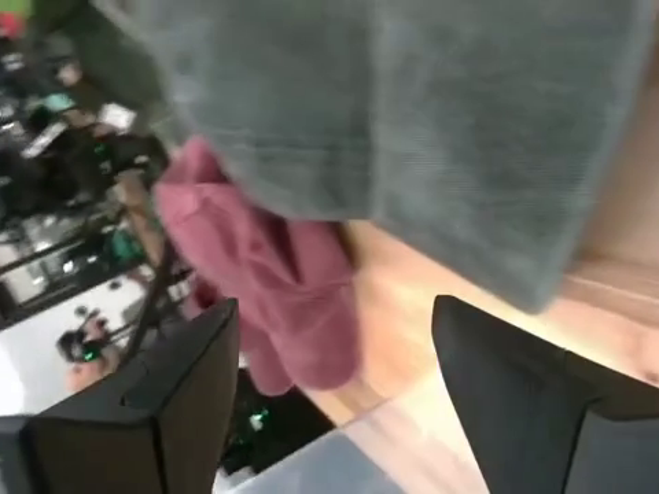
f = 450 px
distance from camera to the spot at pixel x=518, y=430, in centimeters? 7.5 cm from the camera.
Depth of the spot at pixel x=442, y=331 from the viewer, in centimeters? That's 10.3 cm.
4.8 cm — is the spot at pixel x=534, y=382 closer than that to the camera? No
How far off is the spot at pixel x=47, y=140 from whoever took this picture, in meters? Approximately 0.488 m.
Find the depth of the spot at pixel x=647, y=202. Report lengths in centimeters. 14.3 cm.
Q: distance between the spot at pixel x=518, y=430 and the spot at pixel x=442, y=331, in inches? That's roughly 1.2 in.
